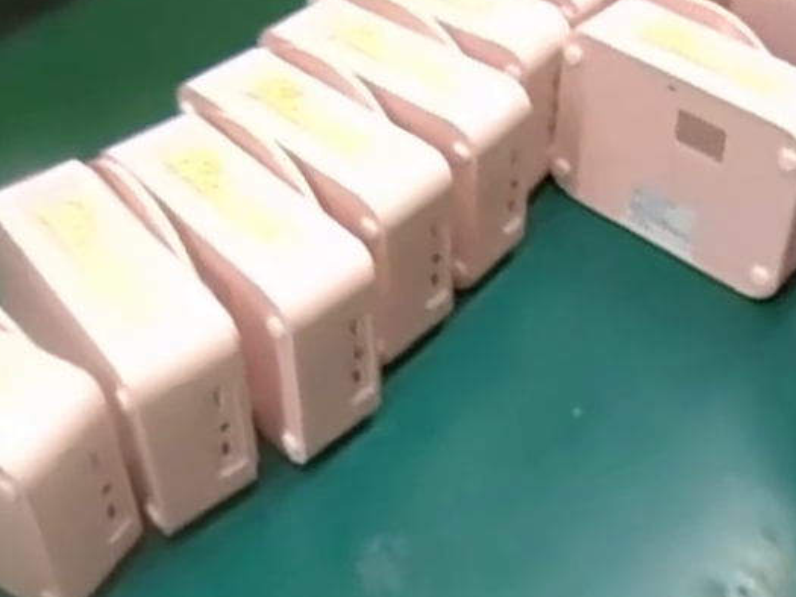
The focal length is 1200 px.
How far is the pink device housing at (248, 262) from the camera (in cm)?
49.3
